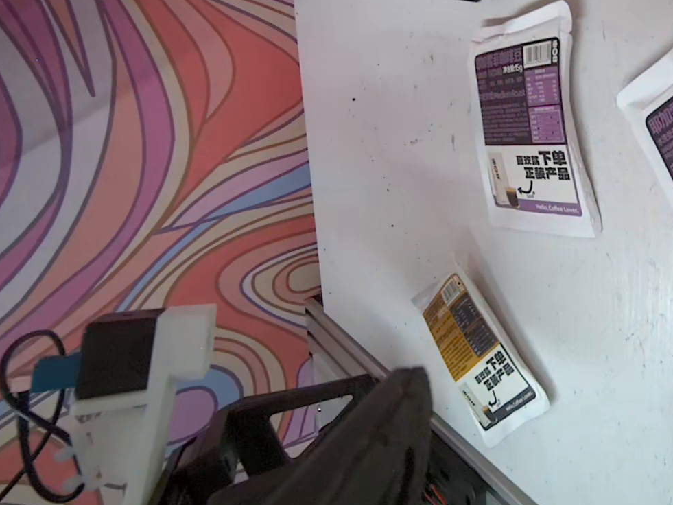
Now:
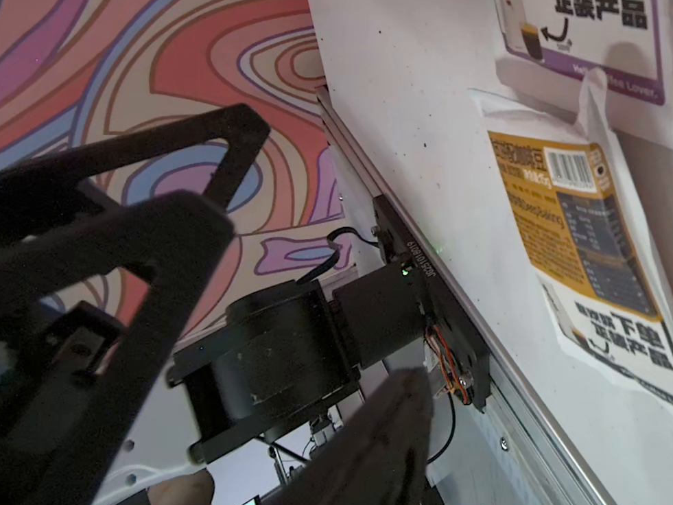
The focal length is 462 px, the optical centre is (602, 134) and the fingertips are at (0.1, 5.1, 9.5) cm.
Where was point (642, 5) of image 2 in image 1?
[566, 169]
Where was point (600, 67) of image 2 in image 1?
[550, 202]
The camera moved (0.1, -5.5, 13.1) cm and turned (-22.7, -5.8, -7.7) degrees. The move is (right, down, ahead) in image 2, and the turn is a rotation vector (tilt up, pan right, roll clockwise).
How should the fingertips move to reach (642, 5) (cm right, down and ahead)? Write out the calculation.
Match in image 1: (566, 169)
Lens distortion: small, but non-square pixels can throw off triangulation
Depth by eye ≈ 12.0 cm
Right of the camera ≈ 1.0 cm
Down from the camera ≈ -3.1 cm
Offset = (right, down, depth) - fingertips = (1.0, -3.1, 12.0) - (0.1, 5.1, 9.5) = (0.9, -8.2, 2.5) cm
Would the fingertips close on that exact spot? no
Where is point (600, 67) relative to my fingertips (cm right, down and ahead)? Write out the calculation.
Match in image 1: (550, 202)
Lens distortion: small, but non-square pixels can throw off triangulation
Depth by eye ≈ 14.3 cm
Right of the camera ≈ -0.1 cm
Down from the camera ≈ -1.9 cm
Offset = (right, down, depth) - fingertips = (-0.1, -1.9, 14.3) - (0.1, 5.1, 9.5) = (-0.2, -7.0, 4.8) cm
Would the fingertips close on that exact spot? no
